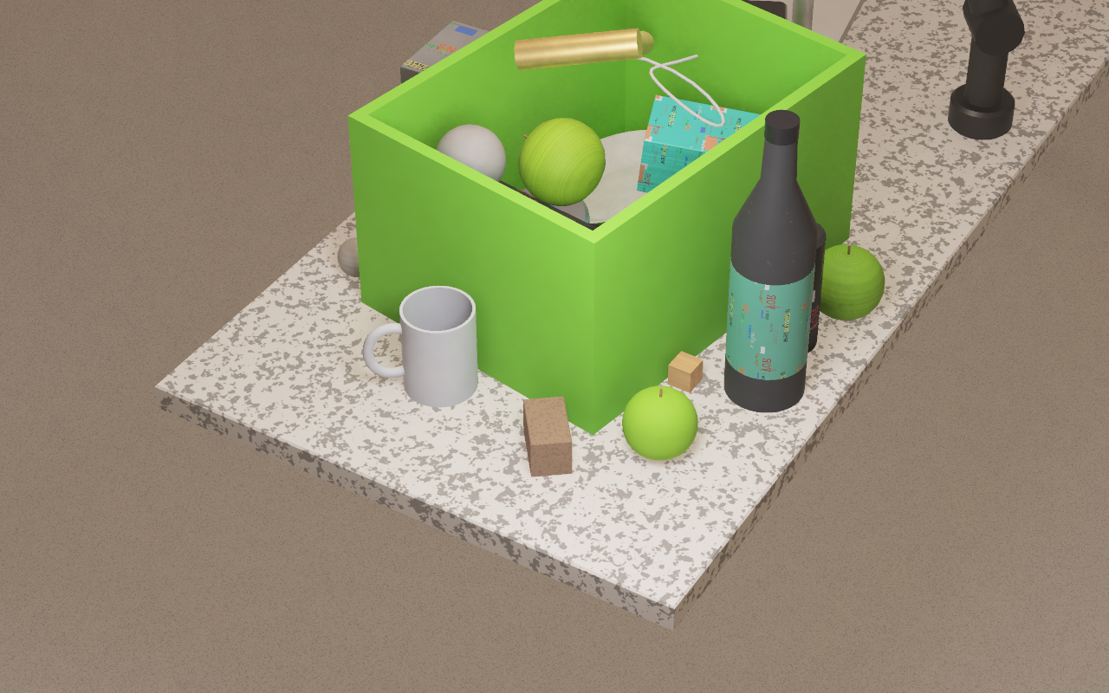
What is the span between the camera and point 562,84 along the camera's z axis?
236.8cm

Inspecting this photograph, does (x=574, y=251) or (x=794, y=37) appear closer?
(x=574, y=251)

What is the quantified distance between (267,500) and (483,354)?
1.088 m

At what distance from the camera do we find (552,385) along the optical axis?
213.6cm

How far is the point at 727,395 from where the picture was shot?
217.3 cm

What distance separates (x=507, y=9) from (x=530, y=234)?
221.5 cm

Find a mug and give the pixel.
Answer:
(432,346)

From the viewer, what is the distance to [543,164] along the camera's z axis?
2.126m

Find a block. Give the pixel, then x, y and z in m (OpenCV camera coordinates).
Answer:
(685, 372), at (0.122, 0.024, 2.164)

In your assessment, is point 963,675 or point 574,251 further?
point 963,675

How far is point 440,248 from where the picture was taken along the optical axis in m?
2.149

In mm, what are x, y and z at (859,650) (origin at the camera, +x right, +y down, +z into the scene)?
(392, 391, 2981)

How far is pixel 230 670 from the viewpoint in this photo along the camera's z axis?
295.9cm

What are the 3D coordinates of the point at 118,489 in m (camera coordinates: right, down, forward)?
(-0.605, 0.199, 3.222)

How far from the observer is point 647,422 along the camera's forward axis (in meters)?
2.065

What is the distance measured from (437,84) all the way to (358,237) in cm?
16.6

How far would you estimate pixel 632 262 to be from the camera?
2053 mm

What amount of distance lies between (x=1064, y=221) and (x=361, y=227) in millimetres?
1782

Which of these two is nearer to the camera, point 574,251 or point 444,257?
point 574,251
